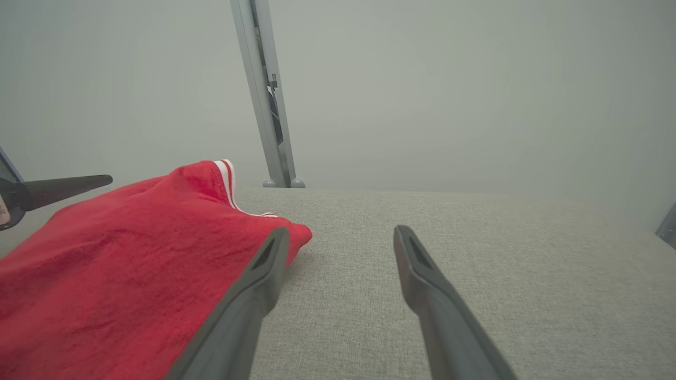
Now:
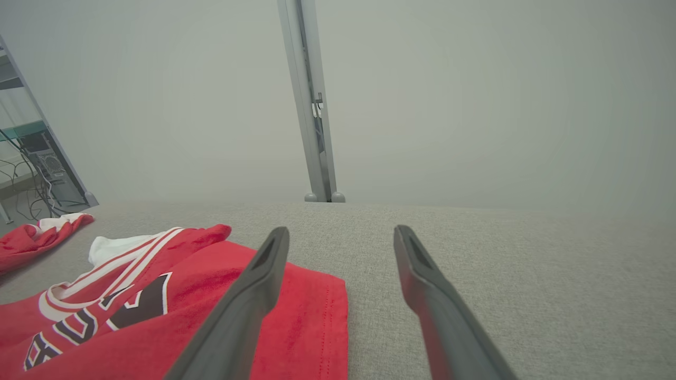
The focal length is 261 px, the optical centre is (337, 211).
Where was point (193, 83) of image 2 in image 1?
[136, 60]
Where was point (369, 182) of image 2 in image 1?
[328, 168]
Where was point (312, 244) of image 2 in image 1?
hidden
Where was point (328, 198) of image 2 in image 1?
[288, 184]
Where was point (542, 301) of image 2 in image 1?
[469, 276]
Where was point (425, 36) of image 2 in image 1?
[379, 20]
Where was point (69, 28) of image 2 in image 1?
out of view
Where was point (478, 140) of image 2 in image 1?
[431, 127]
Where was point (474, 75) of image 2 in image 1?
[426, 62]
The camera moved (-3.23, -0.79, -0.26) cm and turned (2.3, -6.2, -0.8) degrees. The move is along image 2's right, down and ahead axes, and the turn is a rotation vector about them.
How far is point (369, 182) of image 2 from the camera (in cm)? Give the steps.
Same point in image 1: (328, 168)
Lens distortion: small
With the camera's turn undone = (328, 168) rotated by (-2.3, 6.2, 0.8) degrees = (357, 179)
Disparity in x = 357 − 369 = -12 px
Pixels from centre = 357 − 337 = 20 px
Depth = (focal length × move right − pixels from centre × move ahead) ÷ disparity = (261 × (-3.23) − 20 × (-0.26)) ÷ (-12) = (-843.03 − (-5.2)) ÷ (-12) = -837.83 ÷ (-12) = 69.8 cm
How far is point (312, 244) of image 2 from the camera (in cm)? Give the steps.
Same point in image 1: hidden, so can't triangulate
Depth by eye ≈ 30.9 cm
